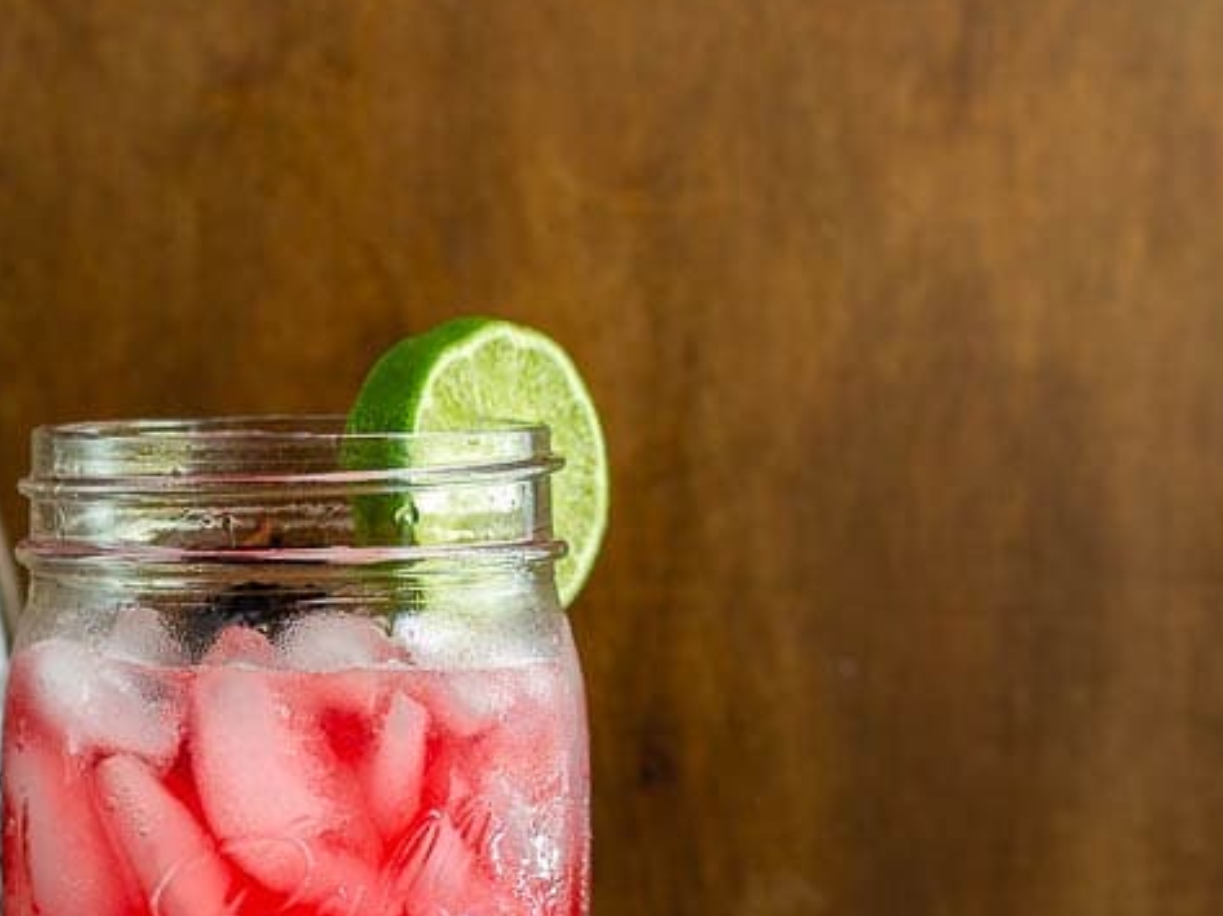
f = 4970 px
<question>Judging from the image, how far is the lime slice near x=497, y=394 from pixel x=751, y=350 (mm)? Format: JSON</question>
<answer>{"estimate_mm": 296}</answer>
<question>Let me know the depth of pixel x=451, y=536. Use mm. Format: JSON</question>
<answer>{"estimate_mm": 800}</answer>
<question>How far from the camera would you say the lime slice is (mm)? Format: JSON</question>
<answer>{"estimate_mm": 827}</answer>
